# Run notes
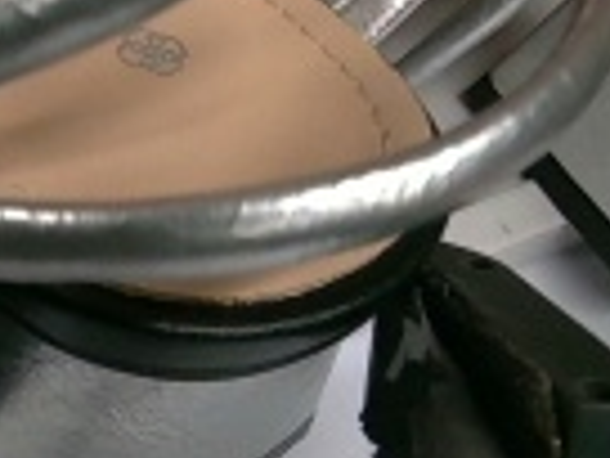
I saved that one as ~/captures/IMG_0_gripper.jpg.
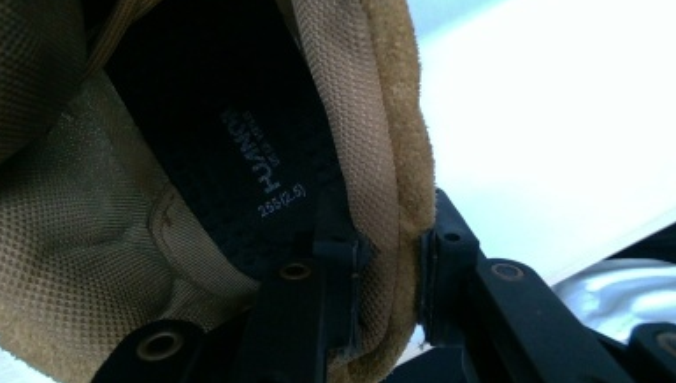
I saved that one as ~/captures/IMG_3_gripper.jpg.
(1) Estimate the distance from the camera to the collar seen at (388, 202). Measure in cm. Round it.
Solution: 8 cm
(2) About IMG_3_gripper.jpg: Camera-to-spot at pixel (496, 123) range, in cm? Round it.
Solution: 22 cm
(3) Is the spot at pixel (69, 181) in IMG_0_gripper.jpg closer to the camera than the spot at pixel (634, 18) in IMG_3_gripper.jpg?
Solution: Yes
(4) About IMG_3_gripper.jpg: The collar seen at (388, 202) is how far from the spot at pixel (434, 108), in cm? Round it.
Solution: 14 cm
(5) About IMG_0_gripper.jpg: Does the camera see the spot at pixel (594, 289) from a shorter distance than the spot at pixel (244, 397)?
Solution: No
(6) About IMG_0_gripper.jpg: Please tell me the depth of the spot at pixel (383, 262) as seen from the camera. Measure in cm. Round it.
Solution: 8 cm
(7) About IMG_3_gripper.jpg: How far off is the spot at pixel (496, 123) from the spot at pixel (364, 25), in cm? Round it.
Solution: 16 cm
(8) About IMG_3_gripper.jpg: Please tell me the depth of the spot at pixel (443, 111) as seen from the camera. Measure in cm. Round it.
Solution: 21 cm
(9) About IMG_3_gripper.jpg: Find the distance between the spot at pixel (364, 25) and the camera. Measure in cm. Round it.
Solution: 8 cm
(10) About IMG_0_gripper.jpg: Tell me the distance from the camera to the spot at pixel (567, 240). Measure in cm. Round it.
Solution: 19 cm
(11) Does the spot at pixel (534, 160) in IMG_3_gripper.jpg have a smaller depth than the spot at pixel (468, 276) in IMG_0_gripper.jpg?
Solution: No
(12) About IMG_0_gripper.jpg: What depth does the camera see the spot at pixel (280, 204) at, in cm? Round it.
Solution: 6 cm
